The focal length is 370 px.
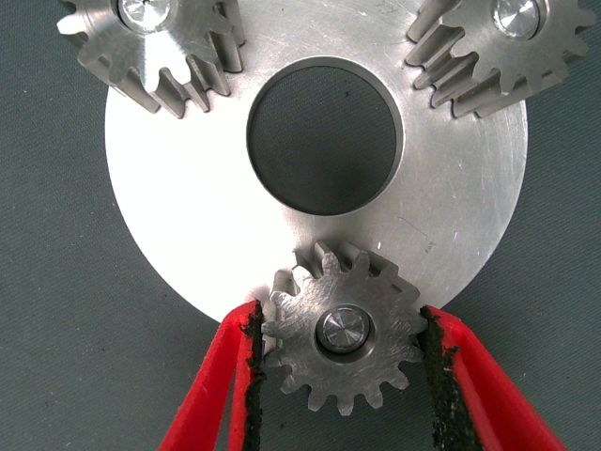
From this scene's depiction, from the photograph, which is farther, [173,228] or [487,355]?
[173,228]

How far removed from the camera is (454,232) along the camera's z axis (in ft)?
0.391

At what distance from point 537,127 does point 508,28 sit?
1.99 inches

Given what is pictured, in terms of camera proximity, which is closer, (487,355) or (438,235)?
(487,355)

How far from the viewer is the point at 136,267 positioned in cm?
11.8

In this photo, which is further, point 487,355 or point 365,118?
point 365,118

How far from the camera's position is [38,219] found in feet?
0.377

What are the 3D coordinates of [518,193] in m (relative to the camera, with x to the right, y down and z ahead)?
(0.074, -0.013, 0.126)

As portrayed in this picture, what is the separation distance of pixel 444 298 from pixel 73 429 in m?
0.131

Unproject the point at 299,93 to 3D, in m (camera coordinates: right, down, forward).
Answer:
(-0.002, -0.045, 0.120)

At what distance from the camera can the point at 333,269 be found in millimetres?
88

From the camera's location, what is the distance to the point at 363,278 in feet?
0.289

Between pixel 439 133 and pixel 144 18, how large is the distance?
0.290ft

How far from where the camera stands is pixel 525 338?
133 mm

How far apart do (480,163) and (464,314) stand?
5.3 cm

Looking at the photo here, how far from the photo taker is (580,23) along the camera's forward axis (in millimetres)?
92

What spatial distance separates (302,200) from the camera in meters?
0.119

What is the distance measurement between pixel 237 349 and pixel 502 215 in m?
0.099

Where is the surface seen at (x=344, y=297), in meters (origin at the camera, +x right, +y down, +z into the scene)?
(0.009, 0.016, 0.088)

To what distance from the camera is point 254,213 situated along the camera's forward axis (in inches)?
4.44

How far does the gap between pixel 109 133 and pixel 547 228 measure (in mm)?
152
